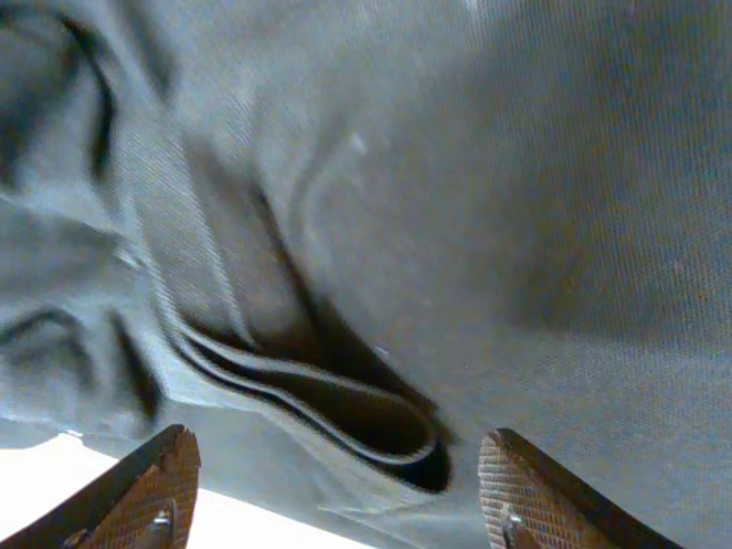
Going straight from the surface at [438, 96] to the surface at [360, 441] covers 99 mm.
The distance of the surface at [200, 208] from the surface at [99, 60] is about 57 mm.
From where the picture was taken, the surface at [285, 113] is about 128 mm away.
Measured from the camera, the surface at [99, 60] is 142 mm away.
The real-world distance between the surface at [366, 208] and the surface at [459, 99] is approximately 35 mm.
From the viewpoint of this photo, the surface at [438, 96] is 117 mm away.
The surface at [360, 441] appears at a camera distance of 149 mm.
